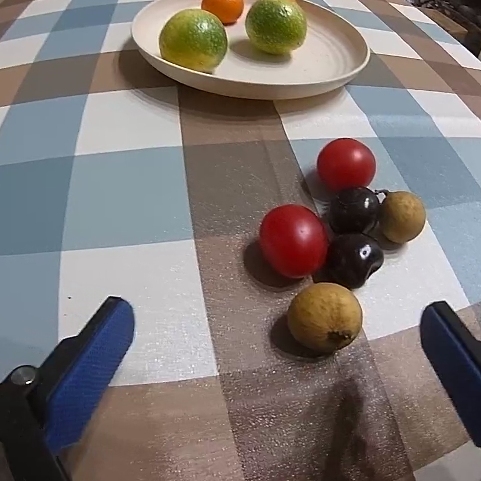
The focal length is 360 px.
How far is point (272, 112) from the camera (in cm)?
23.6
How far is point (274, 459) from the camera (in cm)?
10.8
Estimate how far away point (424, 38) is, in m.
0.404
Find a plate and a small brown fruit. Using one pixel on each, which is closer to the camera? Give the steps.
Plate: at (331, 54), depth ≈ 30.0 cm
Small brown fruit: at (325, 313), depth ≈ 12.5 cm
Depths: 12.5 < 30.0
Closer: small brown fruit
